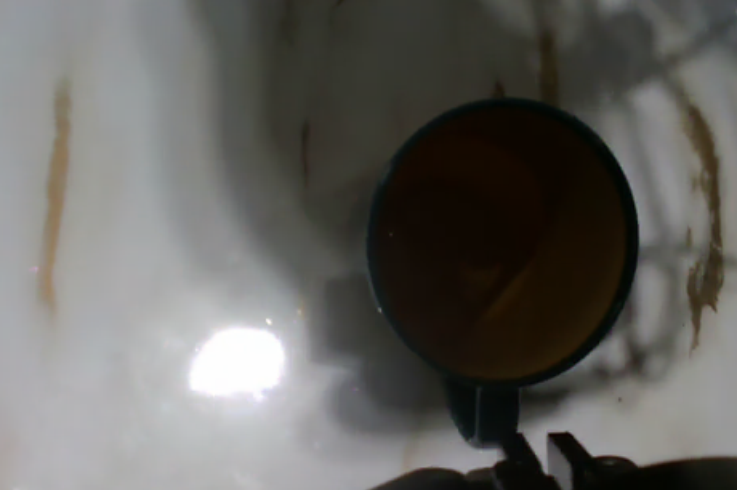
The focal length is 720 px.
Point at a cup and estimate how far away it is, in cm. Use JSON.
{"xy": [505, 220], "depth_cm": 30.5}
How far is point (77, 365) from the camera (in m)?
0.285
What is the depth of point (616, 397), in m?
0.326
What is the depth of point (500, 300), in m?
0.308
